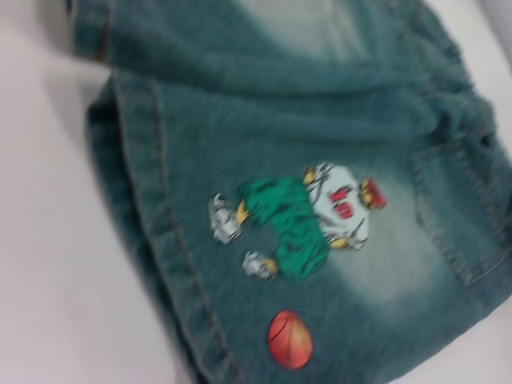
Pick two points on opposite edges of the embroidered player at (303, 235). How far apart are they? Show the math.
Actual size ≈ 5.6 cm
Edges: (289, 178), (313, 271)
Size in the image = √((313 - 289)² + (271 - 178)²) = 96 px
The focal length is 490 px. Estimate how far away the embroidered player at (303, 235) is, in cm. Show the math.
Depth = focal length · actual size / size in the image = 490 · 5.6 / 96 = 28.6 cm
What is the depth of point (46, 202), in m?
0.180
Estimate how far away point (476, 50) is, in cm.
69.5
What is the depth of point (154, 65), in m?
0.227
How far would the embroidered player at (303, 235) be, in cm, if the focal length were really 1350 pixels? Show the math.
Depth = focal length · actual size / size in the image = 1350 · 5.6 / 96 = 78.7 cm
